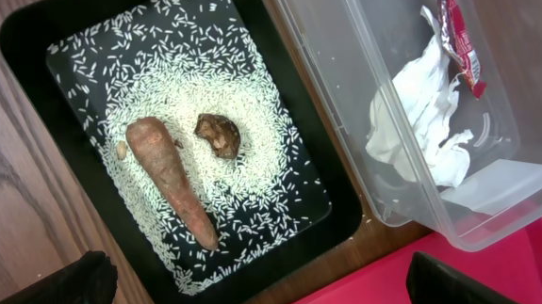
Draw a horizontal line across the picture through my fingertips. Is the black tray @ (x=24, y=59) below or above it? Above.
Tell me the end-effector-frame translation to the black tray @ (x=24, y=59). 0.176 meters left, 0.040 meters up and 0.164 meters forward.
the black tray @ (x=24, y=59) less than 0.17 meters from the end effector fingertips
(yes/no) No.
